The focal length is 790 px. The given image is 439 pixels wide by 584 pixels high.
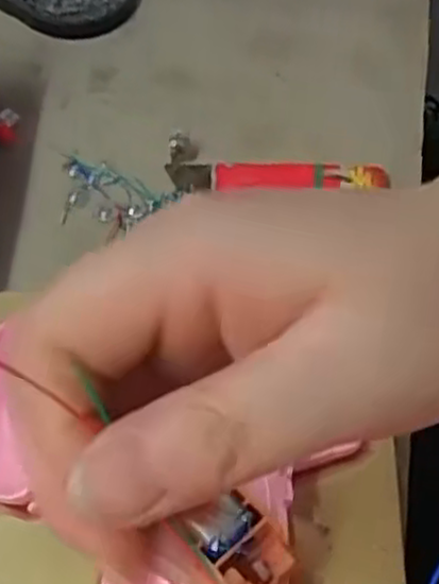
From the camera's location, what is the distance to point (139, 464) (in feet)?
0.430

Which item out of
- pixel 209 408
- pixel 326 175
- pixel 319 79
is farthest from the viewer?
pixel 319 79

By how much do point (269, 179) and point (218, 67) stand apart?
8.0 centimetres

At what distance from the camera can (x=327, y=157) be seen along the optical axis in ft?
1.396

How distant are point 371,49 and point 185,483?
372 millimetres

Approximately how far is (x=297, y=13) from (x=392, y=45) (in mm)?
57

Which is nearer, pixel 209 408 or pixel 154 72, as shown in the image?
pixel 209 408

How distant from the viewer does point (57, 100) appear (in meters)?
0.421

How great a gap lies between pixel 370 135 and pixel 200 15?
125 millimetres

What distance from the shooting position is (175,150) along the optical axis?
405mm

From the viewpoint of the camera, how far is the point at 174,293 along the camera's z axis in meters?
0.140

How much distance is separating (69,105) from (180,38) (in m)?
0.078

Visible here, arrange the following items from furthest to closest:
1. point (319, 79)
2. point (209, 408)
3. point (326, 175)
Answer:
point (319, 79)
point (326, 175)
point (209, 408)

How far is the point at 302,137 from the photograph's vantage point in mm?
427

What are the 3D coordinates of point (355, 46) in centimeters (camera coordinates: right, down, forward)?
(7.4, -13.5, 44.9)

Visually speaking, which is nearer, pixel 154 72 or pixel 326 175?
pixel 326 175

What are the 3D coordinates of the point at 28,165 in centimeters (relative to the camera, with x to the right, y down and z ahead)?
(-9.7, -6.4, 40.2)

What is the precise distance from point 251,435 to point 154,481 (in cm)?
1.8

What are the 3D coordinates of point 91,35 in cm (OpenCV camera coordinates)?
(-7.2, -14.3, 45.0)

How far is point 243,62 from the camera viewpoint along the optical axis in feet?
1.459

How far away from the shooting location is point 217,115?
0.431 m

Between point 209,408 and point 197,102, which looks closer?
point 209,408

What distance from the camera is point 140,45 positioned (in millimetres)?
445
